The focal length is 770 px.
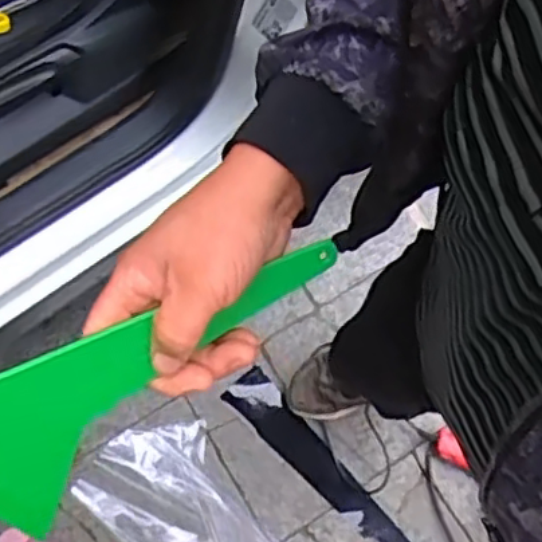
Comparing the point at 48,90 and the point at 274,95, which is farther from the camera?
the point at 48,90

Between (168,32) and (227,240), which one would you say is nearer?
(227,240)

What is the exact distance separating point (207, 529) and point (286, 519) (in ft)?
0.47

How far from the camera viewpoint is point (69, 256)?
1212 millimetres

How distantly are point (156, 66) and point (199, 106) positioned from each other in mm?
106

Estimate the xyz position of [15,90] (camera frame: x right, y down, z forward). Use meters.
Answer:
(-0.360, -0.252, 1.038)

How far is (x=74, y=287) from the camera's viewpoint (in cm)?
126.3

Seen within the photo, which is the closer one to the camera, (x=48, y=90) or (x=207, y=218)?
(x=207, y=218)

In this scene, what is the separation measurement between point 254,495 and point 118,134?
710 mm

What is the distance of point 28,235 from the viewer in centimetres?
114.8

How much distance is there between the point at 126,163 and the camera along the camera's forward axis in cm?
117.7

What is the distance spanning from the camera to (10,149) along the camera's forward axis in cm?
112.5

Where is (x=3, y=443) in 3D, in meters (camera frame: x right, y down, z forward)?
(-0.149, 0.095, 0.433)

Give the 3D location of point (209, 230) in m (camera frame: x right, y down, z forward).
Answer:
(-0.033, -0.023, 0.416)

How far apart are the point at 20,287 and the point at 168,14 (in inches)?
19.03

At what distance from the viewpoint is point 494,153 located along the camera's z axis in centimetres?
32.6

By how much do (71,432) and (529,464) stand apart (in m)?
0.24

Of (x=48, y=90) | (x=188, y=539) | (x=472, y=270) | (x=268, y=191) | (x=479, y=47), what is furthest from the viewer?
(x=188, y=539)

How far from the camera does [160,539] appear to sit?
56.19 inches

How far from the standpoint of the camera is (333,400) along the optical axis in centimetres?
148.9

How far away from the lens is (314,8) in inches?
19.20

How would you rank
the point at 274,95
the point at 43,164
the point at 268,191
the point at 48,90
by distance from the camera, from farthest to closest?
the point at 43,164
the point at 48,90
the point at 274,95
the point at 268,191

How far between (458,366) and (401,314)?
0.57m
